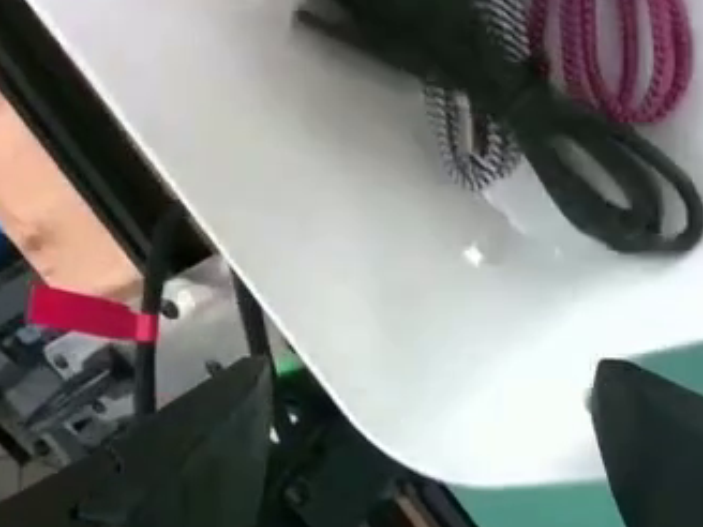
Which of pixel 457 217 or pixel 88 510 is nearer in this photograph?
pixel 88 510

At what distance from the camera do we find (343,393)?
147mm

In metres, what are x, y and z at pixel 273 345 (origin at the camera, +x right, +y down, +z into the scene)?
(-0.028, 0.030, 0.254)

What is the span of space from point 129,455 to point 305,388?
18.6 centimetres

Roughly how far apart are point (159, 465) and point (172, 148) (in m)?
0.086

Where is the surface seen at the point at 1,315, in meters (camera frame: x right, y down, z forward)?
(-0.609, 0.092, 1.221)

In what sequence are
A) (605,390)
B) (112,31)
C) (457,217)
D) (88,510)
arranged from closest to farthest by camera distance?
(88,510) → (605,390) → (112,31) → (457,217)

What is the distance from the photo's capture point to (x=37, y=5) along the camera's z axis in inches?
5.18

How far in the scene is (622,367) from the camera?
0.100 meters

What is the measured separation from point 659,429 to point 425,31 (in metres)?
0.104

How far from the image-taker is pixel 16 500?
63mm

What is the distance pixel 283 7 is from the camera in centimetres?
17.0

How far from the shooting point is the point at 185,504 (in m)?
0.071

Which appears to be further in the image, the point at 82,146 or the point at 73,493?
the point at 82,146

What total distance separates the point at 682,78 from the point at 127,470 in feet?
0.457

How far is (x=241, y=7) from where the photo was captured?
0.531 ft

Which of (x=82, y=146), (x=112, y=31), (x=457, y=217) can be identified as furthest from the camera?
(x=82, y=146)

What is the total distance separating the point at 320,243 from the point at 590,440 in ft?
0.231

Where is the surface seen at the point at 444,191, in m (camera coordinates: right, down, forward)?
(0.025, -0.019, 0.183)

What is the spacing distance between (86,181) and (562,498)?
0.709 feet

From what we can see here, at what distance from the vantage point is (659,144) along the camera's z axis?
163mm

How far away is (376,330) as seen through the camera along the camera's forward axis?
15.8 cm

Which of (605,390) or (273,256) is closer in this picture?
(605,390)
